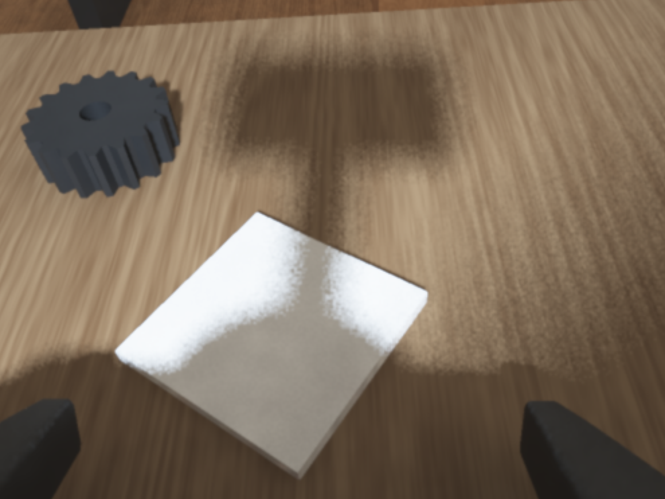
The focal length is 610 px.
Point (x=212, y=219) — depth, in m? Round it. 0.19 m.
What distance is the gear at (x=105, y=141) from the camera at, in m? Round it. 0.20 m.
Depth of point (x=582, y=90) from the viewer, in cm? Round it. 23 cm.
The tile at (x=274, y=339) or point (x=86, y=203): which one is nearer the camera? The tile at (x=274, y=339).
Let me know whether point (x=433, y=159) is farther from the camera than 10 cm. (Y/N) Y.
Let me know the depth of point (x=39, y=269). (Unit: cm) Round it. 18 cm.
